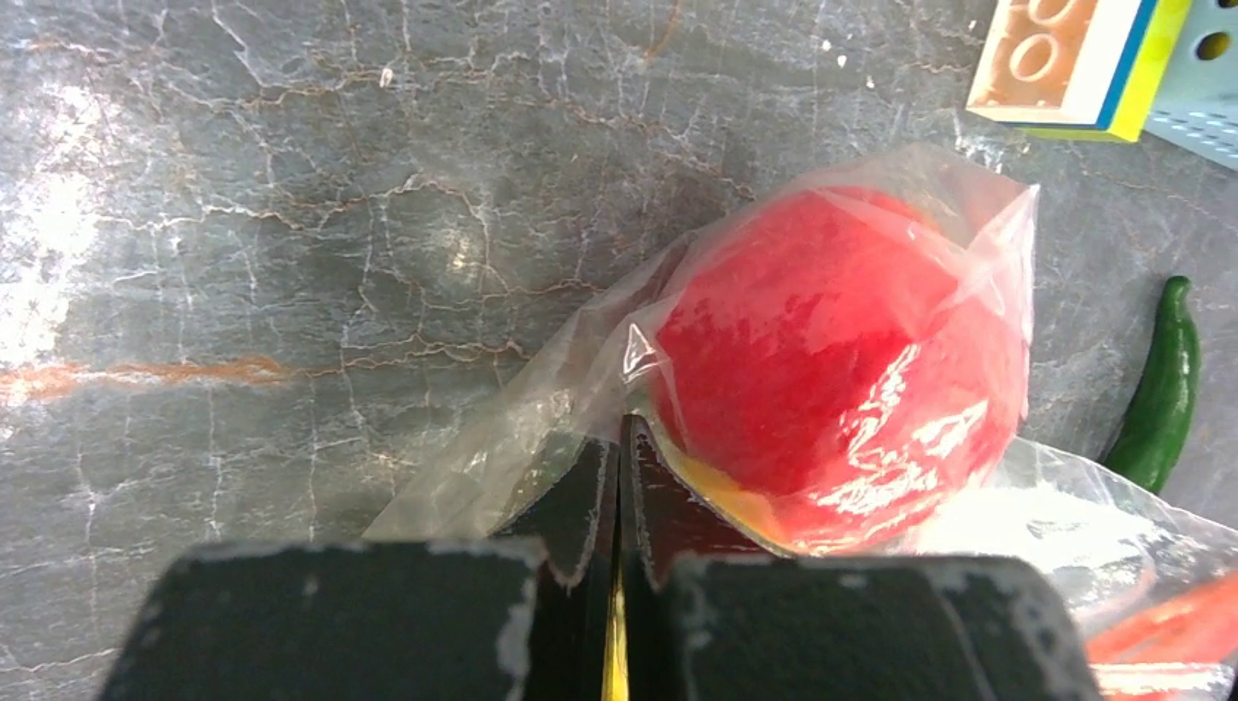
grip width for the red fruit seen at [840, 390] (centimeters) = 6
